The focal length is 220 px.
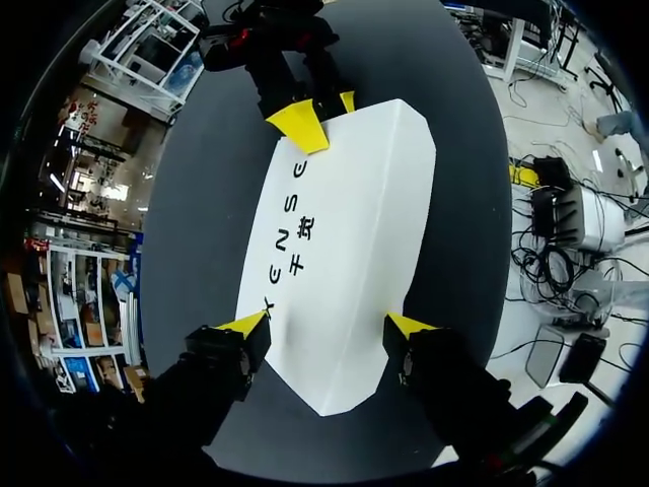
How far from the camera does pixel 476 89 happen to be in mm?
157

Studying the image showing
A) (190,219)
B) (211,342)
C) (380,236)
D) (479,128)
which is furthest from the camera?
(190,219)

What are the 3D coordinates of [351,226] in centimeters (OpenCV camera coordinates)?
(1.3, -0.6, 10.9)

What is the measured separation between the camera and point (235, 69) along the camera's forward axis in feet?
1.12

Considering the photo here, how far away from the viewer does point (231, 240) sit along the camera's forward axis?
10.23 inches

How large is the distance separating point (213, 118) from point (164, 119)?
10.747ft

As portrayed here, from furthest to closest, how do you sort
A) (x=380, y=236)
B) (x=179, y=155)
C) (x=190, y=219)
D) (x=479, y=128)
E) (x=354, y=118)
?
1. (x=179, y=155)
2. (x=190, y=219)
3. (x=479, y=128)
4. (x=354, y=118)
5. (x=380, y=236)

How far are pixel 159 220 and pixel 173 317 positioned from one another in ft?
0.70

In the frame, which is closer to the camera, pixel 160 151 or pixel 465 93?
pixel 465 93

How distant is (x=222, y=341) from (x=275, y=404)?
0.741 ft

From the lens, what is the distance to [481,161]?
0.512 feet

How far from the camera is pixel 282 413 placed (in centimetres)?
20.4

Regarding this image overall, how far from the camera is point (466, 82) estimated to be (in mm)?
162

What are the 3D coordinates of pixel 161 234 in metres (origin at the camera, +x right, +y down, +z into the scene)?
(-0.349, -0.008, 0.357)

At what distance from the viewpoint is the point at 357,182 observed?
11.6cm

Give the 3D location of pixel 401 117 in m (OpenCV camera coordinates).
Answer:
(0.045, -0.074, 0.110)

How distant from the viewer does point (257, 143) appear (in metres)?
0.26

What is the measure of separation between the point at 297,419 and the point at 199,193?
1.204 ft

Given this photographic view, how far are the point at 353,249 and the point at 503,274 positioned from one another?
0.15m

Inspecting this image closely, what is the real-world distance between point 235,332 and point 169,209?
407mm

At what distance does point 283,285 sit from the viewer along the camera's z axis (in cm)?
13.8

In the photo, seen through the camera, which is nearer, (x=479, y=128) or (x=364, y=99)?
(x=479, y=128)
